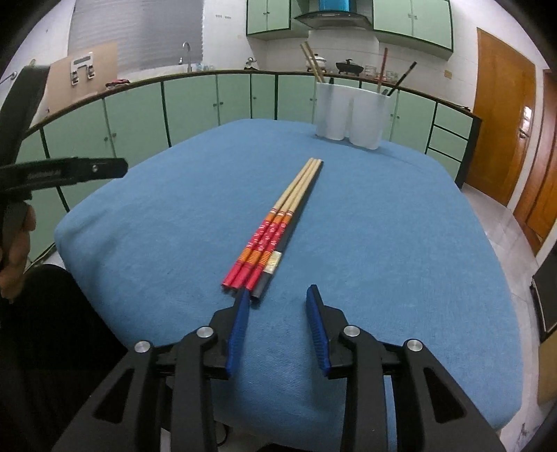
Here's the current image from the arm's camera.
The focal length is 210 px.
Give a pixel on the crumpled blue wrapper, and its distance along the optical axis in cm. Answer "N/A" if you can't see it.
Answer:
N/A
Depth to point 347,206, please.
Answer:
about 21.1 centimetres
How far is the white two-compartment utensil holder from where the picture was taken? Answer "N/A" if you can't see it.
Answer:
about 36.6 centimetres
